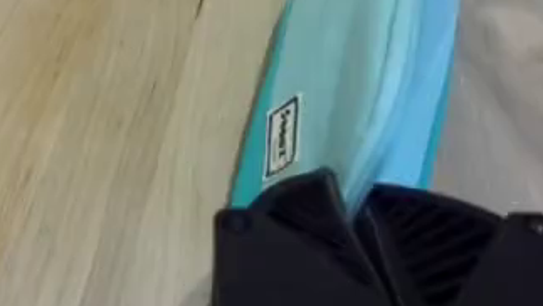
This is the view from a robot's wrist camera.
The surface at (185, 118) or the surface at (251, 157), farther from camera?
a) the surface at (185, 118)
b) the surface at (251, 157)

a

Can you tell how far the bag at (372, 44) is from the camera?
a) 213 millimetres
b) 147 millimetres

a

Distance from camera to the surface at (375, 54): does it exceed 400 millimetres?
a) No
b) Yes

a

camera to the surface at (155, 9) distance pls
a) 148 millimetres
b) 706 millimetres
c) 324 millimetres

c

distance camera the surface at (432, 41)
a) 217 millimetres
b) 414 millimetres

a

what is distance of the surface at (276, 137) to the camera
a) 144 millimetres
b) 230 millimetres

b

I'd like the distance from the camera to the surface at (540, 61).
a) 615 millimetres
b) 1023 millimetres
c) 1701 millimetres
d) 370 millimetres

d

